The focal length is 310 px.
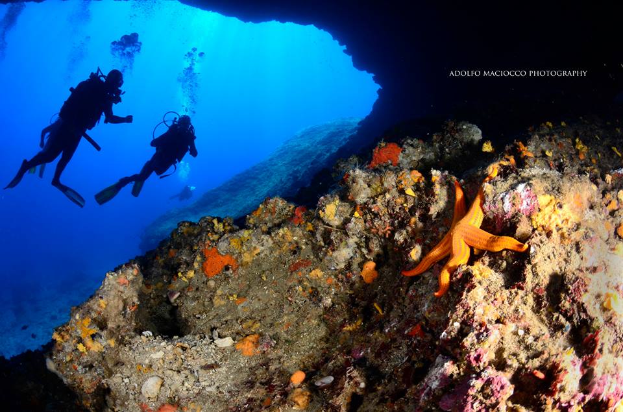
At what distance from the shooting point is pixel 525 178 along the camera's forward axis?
8.66 feet

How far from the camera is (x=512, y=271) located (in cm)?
231

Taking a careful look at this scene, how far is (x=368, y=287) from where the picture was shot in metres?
3.84

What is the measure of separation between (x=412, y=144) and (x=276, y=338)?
3.85 m

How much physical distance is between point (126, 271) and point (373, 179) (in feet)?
11.5

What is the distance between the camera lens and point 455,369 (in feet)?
6.75

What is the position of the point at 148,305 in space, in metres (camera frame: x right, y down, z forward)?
(-2.37, 1.46, 4.45)

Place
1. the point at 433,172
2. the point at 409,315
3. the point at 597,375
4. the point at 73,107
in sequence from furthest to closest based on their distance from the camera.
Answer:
1. the point at 73,107
2. the point at 433,172
3. the point at 409,315
4. the point at 597,375

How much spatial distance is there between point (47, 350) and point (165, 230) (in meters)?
22.3

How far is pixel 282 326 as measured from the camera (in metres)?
3.94

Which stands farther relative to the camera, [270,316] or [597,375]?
[270,316]

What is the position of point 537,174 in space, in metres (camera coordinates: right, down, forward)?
(1.96, -0.28, 2.65)

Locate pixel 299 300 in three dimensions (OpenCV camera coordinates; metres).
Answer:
(-0.16, 1.26, 4.09)

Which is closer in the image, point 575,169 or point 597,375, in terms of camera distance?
point 597,375

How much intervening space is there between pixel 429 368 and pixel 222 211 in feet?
60.7

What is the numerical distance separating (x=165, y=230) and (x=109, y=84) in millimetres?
17743

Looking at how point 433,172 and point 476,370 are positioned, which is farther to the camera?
point 433,172

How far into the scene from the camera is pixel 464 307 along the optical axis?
7.37 feet

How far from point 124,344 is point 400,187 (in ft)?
12.7

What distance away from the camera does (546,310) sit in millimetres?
2119

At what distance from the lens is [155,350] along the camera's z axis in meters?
3.67

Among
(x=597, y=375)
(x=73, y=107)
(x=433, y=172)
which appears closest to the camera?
(x=597, y=375)

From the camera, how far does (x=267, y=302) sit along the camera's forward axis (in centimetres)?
416
